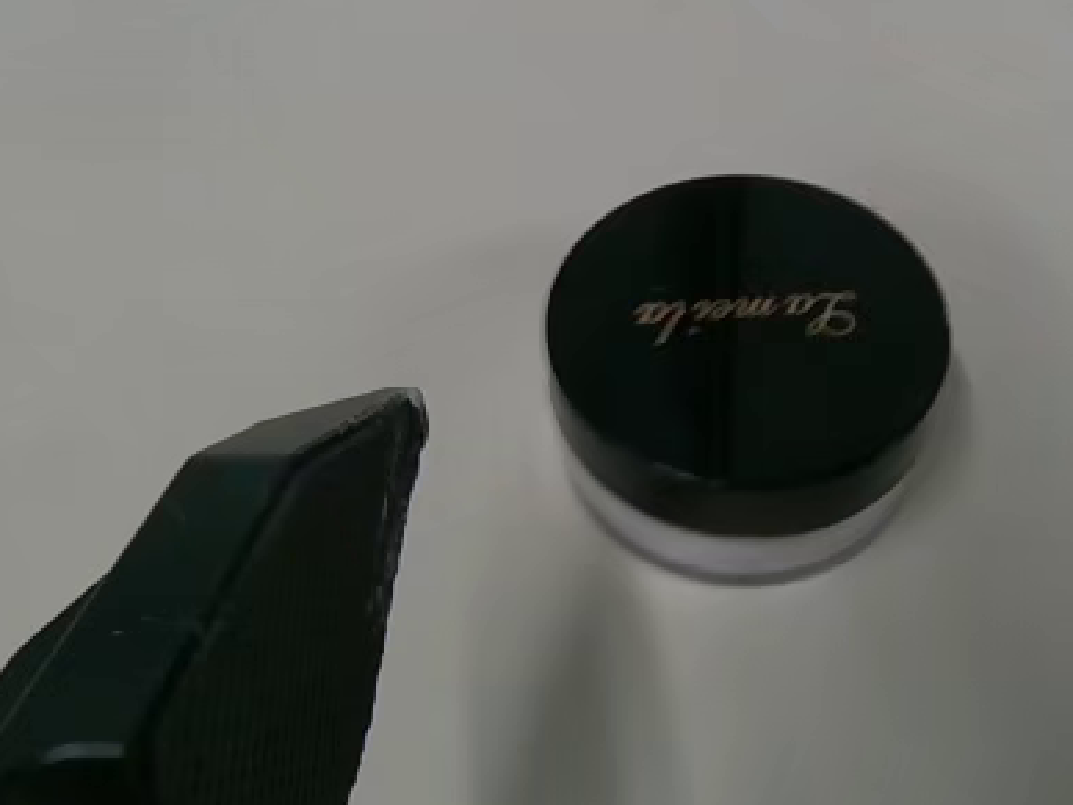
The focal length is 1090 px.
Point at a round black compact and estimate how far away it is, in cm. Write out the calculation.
Pixel: (745, 330)
Opposite edges: (664, 563), (803, 184)
Apparent size = √((803 - 664)² + (563 - 184)²) = 404 px
Actual size ≈ 6.0 cm
Depth = focal length · actual size / apparent size = 1090 · 6.0 / 404 = 16.2 cm
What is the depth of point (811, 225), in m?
0.161
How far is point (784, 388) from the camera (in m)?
0.145
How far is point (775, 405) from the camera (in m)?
0.144
